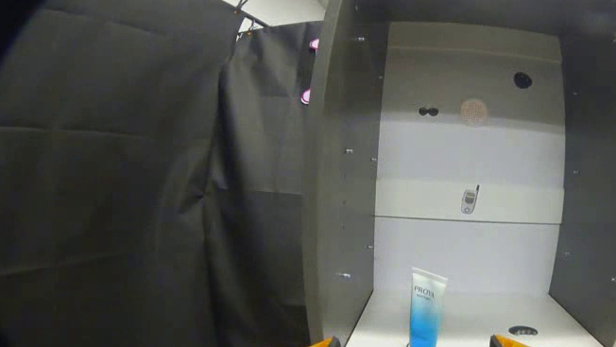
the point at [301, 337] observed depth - 79.5 cm.
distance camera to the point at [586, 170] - 32.3 cm.
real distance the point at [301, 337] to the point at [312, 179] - 74.6 cm.
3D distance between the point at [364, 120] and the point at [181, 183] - 69.0 cm.
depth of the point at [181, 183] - 91.1 cm.
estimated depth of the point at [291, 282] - 83.1 cm.
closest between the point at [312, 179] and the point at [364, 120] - The point at [312, 179].
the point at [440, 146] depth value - 49.8 cm.
